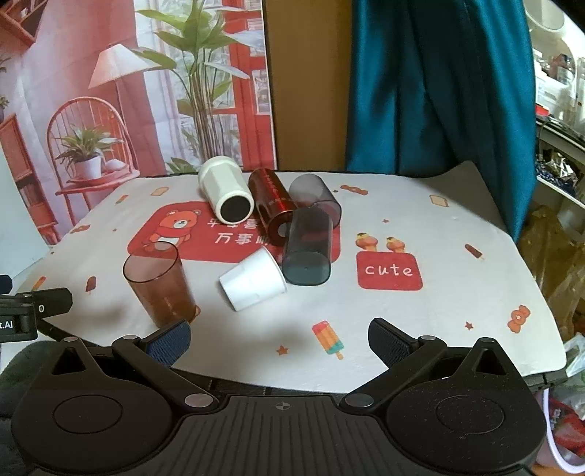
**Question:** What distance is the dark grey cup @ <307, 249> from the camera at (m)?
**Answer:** Estimated at 0.322 m.

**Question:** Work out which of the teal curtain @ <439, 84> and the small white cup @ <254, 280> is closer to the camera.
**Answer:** The small white cup is the nearer one.

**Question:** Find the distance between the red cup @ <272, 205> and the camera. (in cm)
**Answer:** 41.3 cm or so.

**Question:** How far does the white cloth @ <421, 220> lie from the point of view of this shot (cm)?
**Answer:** Its depth is about 45.2 cm.

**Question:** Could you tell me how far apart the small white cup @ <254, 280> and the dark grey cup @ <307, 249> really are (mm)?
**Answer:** It's about 72 mm.

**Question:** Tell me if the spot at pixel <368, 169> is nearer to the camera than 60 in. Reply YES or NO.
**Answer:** YES.

